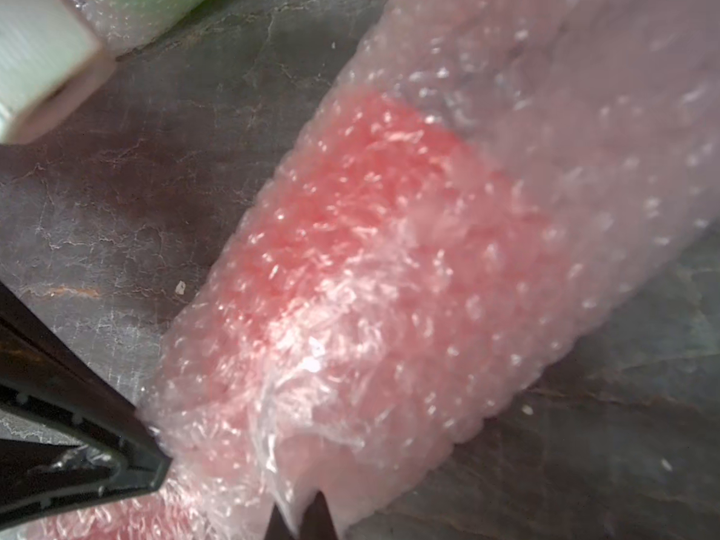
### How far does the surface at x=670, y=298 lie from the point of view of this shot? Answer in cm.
15.1 cm

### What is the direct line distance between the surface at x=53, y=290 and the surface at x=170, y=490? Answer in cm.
19.1 cm

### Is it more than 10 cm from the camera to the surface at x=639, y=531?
yes

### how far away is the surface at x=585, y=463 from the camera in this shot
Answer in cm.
14.4 cm

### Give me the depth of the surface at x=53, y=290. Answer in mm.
237 mm

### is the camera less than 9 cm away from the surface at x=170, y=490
no

